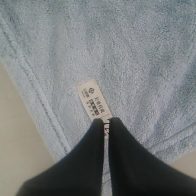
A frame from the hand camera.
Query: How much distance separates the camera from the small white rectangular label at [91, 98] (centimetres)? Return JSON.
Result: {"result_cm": 19}
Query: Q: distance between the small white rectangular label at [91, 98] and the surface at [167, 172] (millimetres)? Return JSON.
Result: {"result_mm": 134}
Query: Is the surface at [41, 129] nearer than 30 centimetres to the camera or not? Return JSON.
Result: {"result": true}
